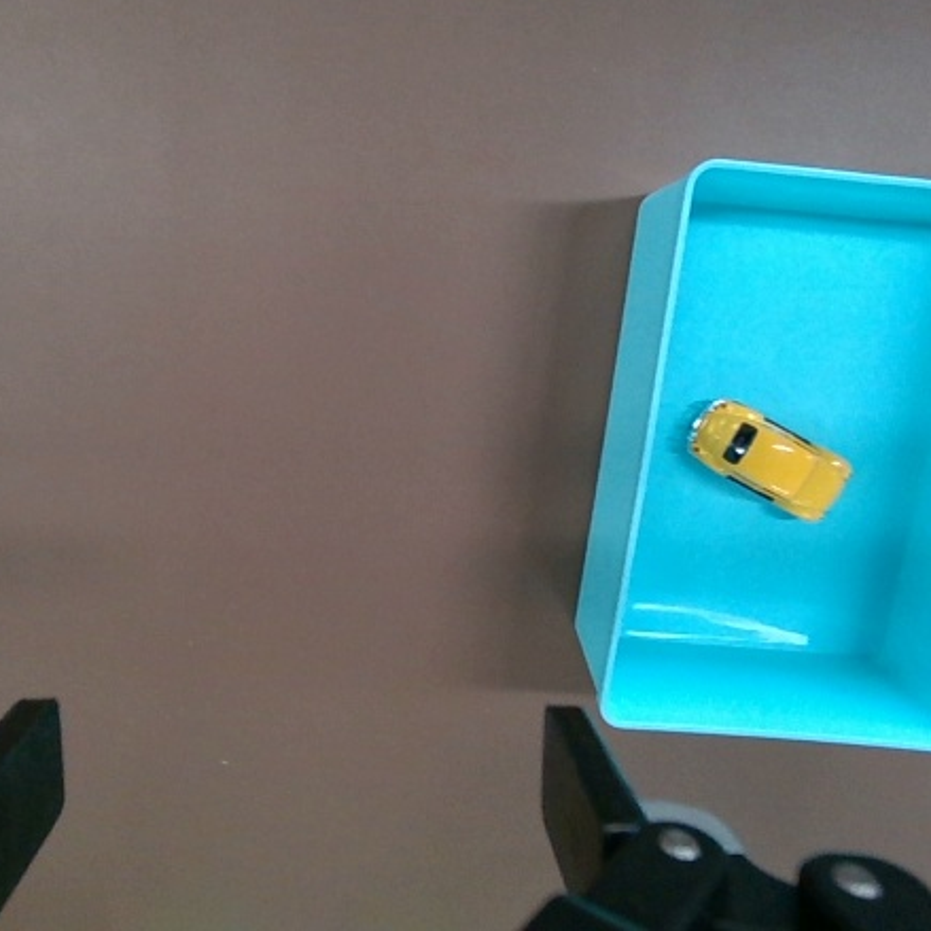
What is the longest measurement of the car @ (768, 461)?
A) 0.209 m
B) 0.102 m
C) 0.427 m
B

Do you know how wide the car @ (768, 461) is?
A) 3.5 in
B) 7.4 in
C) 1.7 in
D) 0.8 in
C

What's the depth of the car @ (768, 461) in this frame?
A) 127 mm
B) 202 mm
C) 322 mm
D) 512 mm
D

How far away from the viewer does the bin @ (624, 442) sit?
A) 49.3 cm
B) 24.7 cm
A

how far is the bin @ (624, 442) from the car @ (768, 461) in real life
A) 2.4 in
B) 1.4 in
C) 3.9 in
C

